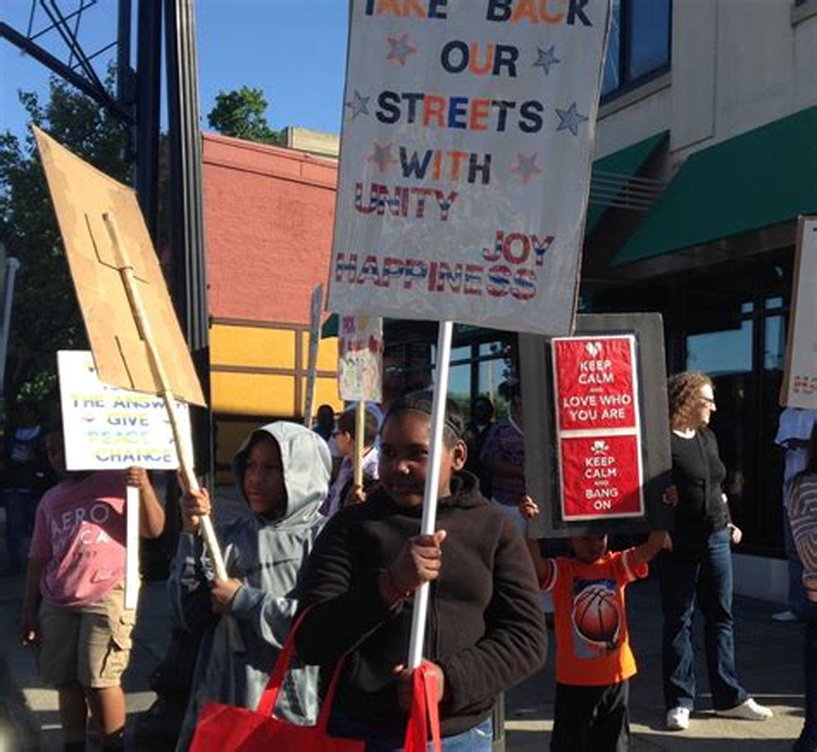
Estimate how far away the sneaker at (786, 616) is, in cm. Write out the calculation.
Edges: (772, 617), (796, 616)
Physical size across the view ≈ 19.6 cm
Size in pixels = √((796 − 772)² + (617 − 616)²) = 24 px
Focal length ≈ 970 px
Distance = focal length × physical size / size in pixels = 970 × 19.6 / 24 = 792.2 cm
